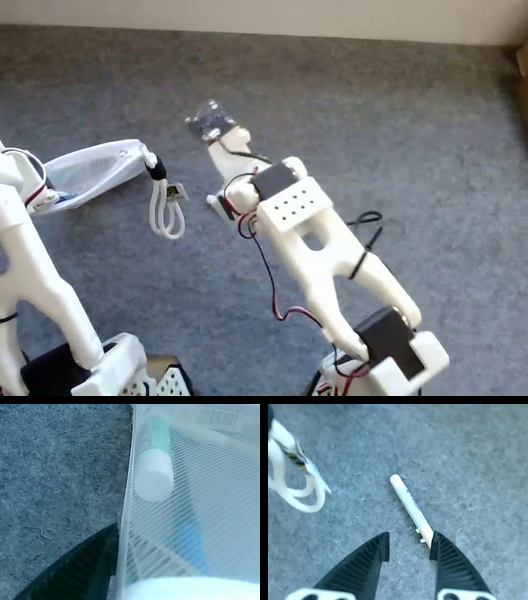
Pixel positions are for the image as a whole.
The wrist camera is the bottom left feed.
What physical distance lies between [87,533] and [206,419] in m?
0.12

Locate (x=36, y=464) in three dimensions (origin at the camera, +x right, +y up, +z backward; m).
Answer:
(-0.070, 0.028, -0.241)

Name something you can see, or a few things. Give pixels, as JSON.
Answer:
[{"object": "white cap", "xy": [153, 462]}]

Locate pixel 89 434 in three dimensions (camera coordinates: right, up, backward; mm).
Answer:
(-31, 50, -236)

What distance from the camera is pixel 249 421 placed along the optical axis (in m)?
0.23

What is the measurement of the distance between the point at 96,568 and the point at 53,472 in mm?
147

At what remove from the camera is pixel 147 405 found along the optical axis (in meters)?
0.23

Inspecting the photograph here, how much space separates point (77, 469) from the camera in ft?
0.80

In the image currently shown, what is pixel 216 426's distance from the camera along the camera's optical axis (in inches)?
9.02

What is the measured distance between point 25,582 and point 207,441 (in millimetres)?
183

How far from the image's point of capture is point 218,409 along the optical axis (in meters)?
0.23

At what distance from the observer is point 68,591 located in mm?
98

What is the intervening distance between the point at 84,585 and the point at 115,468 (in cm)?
15.1

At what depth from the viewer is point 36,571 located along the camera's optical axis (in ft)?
0.86

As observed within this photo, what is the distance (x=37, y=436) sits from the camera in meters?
0.24
